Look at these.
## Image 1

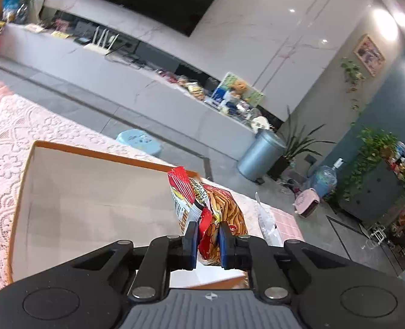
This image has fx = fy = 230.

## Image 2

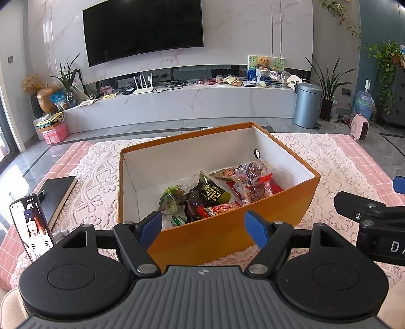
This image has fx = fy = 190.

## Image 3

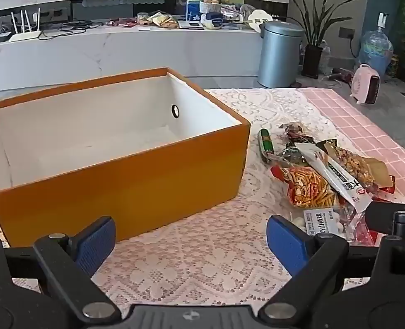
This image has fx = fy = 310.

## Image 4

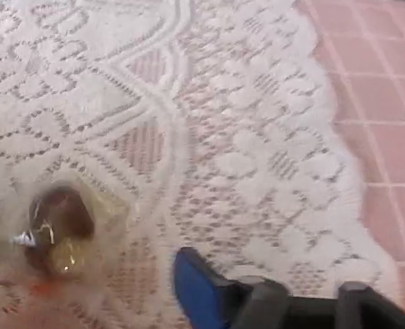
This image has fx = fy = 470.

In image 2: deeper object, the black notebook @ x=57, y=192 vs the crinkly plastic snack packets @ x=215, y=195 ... The black notebook
